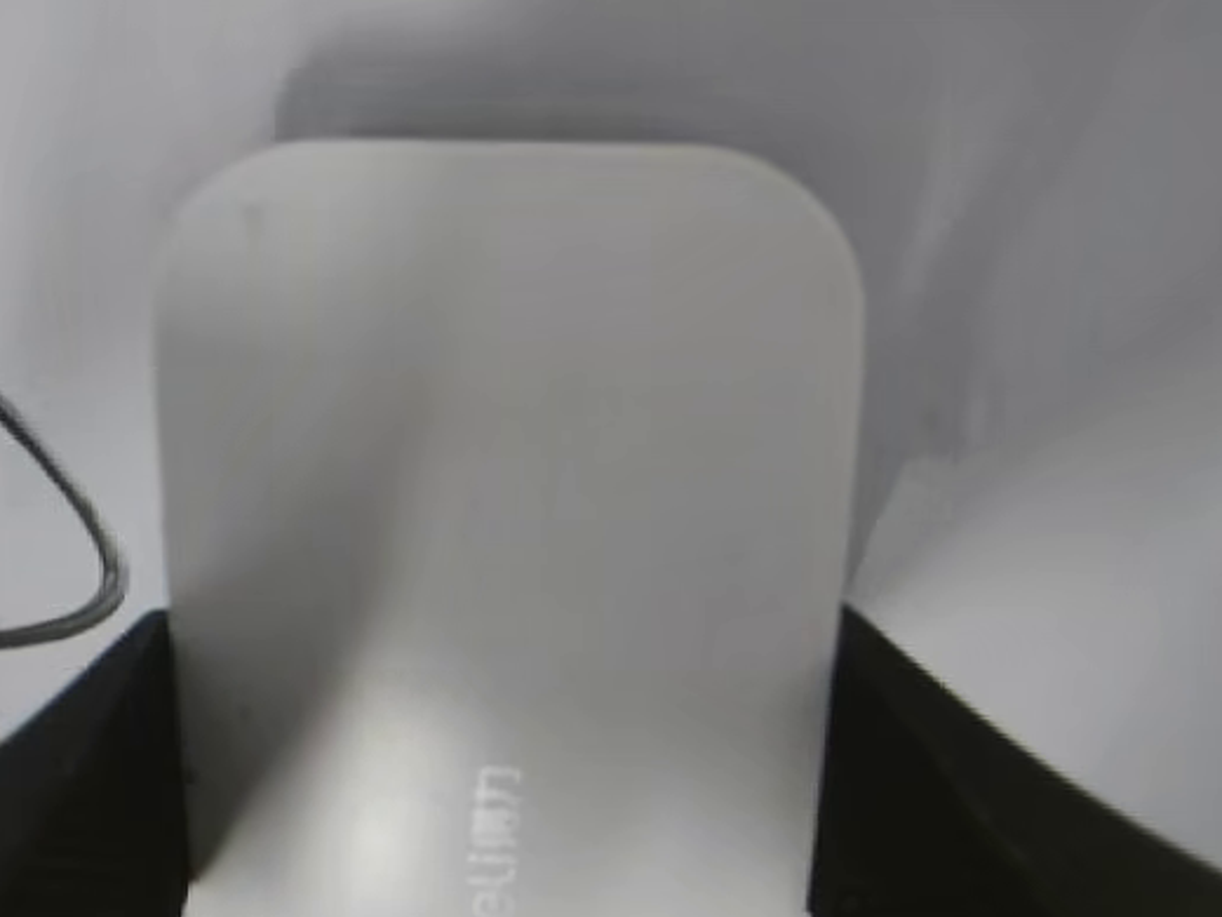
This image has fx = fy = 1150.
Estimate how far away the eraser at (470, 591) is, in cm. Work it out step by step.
Real size ≈ 6.0 cm
Endpoints: (170, 591), (837, 591)
Apparent size = 837 - 170 = 667 px
Distance = focal length · real size / apparent size = 1150 · 6.0 / 667 = 10.3 cm
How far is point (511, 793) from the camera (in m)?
0.108
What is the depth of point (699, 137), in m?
0.118
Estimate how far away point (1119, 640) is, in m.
0.133
